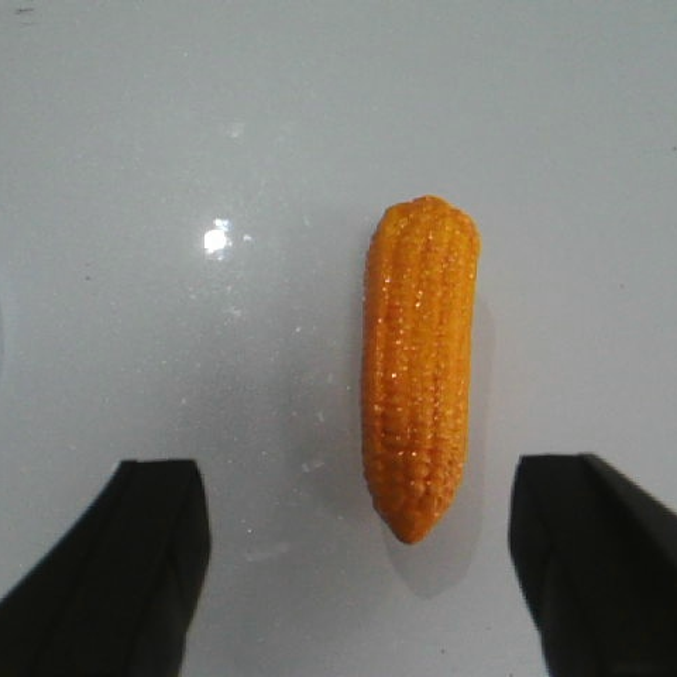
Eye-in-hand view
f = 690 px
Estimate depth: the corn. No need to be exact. 27 cm, roughly.
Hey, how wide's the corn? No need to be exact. The corn: about 4 cm.
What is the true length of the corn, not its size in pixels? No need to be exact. I make the corn about 13 cm.
